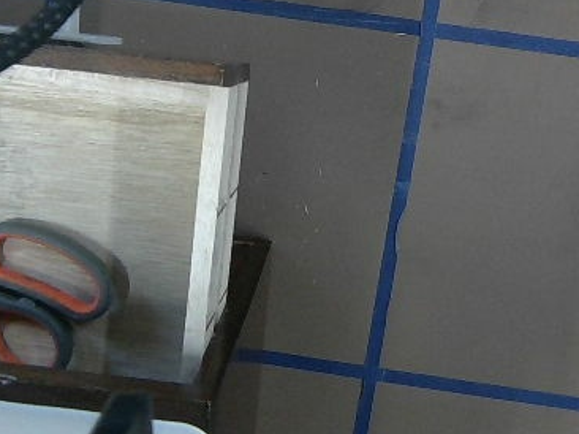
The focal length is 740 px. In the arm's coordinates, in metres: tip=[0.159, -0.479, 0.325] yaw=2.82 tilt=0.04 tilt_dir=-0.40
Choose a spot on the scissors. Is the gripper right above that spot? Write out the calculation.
Scissors: at (22, 279)
Where the gripper would land: (359, 172)
Gap right in the image ~ -0.170 m
Gap up in the image ~ -0.031 m
Image right, in the arm's axes = (cos(yaw), sin(yaw)) = (cos(2.82), sin(2.82)) = (-0.949, 0.316)
Image up, in the arm's axes = (-sin(yaw), cos(yaw)) = (-0.316, -0.949)
Move = gap right * image right + gap up * image up = -0.170 * (-0.949, 0.316) + (-0.031) * (-0.316, -0.949) = (0.171, -0.024) m
Goal = tip + move = (0.159, -0.479) + (0.171, -0.024) = (0.330, -0.503) m
Length of the move = sqrt(0.171**2 + (-0.024)**2) = 0.173 m
Lined up (within 0.02 m)? 0.173 >= 0.02, so no
